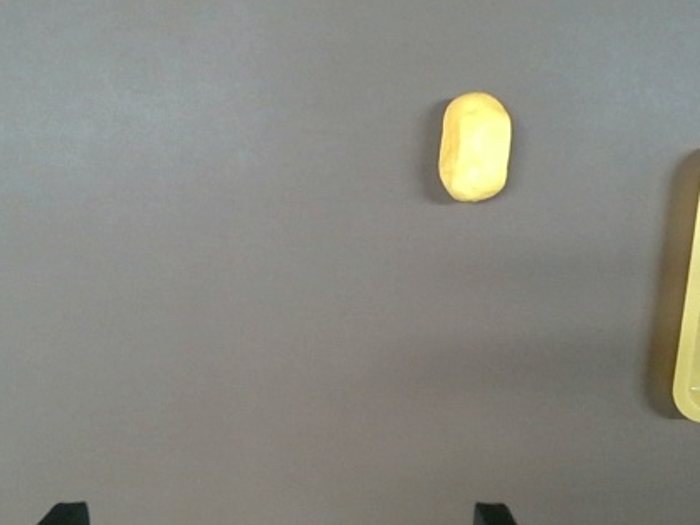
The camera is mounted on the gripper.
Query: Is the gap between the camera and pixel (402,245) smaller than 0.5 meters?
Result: nope
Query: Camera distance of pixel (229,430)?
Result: 635 millimeters
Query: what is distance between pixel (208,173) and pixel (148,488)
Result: 324 millimeters
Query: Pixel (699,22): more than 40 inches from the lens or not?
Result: nope
